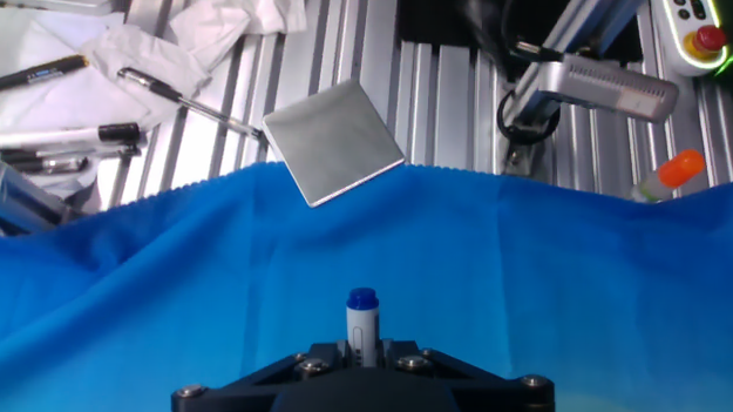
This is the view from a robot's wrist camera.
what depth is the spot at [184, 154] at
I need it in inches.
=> 19.3 inches
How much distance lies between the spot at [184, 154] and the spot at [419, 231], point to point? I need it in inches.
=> 8.9 inches
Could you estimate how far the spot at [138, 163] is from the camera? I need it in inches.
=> 19.1 inches
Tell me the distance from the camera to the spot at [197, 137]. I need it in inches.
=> 19.6 inches
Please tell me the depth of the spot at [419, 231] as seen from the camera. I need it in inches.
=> 18.8 inches
